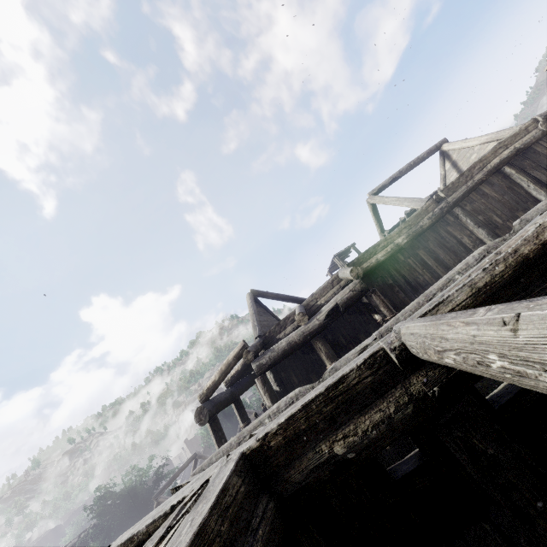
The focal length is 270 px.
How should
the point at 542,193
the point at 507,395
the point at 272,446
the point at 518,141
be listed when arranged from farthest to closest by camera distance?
the point at 518,141 → the point at 542,193 → the point at 507,395 → the point at 272,446

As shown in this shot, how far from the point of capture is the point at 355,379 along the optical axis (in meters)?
3.01

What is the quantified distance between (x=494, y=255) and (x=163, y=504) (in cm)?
491

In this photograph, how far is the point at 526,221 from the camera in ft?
16.3

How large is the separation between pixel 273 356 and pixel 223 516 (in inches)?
264

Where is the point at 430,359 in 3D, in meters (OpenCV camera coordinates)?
(1.42, 0.78, 2.48)

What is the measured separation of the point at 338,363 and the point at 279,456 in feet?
7.86

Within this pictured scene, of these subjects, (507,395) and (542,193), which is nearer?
(507,395)

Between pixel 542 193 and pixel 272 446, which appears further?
pixel 542 193

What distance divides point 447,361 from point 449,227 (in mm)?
10295

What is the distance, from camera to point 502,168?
10328mm

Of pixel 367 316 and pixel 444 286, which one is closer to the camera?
pixel 444 286

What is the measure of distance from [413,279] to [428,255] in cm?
111

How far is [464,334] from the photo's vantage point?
1.67 meters

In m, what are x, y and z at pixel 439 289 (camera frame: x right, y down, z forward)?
(3.03, 0.29, 4.99)

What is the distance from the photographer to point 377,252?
10922mm

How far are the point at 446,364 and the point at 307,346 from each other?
8914 millimetres

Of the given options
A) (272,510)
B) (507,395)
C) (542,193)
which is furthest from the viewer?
(542,193)

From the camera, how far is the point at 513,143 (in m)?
10.5

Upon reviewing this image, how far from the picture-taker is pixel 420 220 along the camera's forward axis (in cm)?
1077

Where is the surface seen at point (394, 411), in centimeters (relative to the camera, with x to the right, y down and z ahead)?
(125, 143, 284)

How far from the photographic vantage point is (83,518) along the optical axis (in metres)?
61.0

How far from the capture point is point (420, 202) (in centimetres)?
1163
